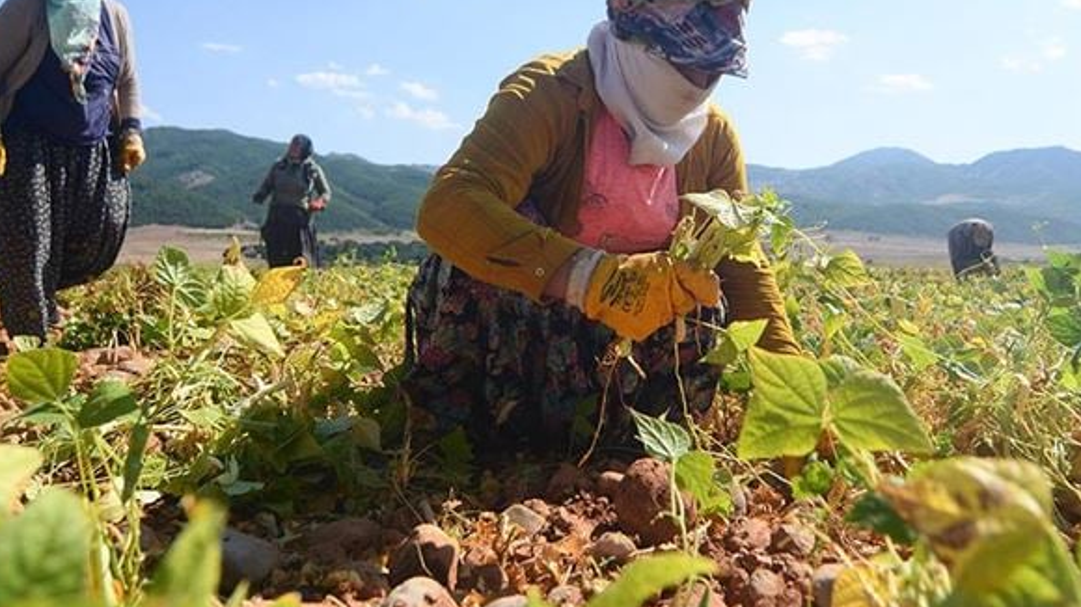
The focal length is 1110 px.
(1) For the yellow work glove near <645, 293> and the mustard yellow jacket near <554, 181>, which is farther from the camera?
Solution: the mustard yellow jacket
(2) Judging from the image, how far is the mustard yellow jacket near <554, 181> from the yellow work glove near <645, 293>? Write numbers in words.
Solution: forty-three centimetres
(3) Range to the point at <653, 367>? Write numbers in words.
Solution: two hundred twenty-four centimetres
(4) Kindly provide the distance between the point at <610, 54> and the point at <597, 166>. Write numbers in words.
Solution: twenty-two centimetres
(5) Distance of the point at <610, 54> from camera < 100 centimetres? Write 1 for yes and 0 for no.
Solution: 0
